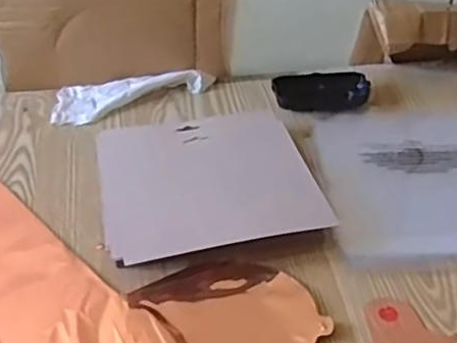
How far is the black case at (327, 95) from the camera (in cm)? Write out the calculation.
Opposite edges: (274, 95), (370, 91)
Actual size: about 11.5 cm
Size in the image = sqrt((370 - 274)^2 + (95 - 91)^2) = 96 px
Focal length: about 650 px
Distance = focal length * actual size / size in the image = 650 * 11.5 / 96 = 77.9 cm
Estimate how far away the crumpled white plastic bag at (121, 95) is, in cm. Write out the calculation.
Opposite edges: (52, 109), (211, 85)
Actual size: about 19.4 cm
Size in the image = sqrt((211 - 52)^2 + (109 - 85)^2) = 161 px
Distance = focal length * actual size / size in the image = 650 * 19.4 / 161 = 78.3 cm
